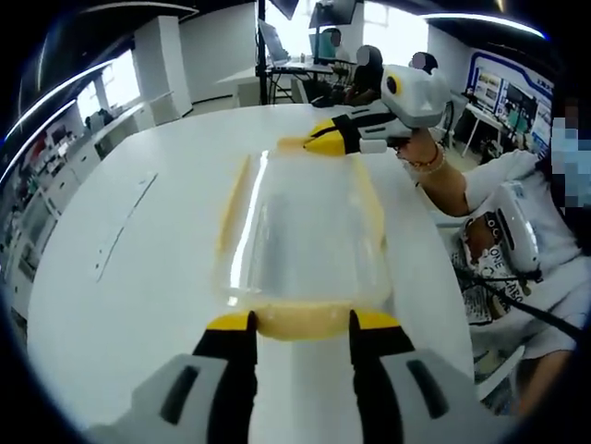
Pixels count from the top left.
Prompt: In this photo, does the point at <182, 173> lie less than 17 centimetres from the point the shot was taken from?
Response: No.

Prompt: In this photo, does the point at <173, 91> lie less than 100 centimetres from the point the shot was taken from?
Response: No.

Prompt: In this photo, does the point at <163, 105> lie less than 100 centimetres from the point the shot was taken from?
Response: No.

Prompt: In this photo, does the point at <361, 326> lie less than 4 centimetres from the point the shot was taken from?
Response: No.

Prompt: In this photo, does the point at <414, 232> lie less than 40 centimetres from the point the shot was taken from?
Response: Yes.

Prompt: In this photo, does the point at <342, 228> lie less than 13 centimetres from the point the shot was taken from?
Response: No.

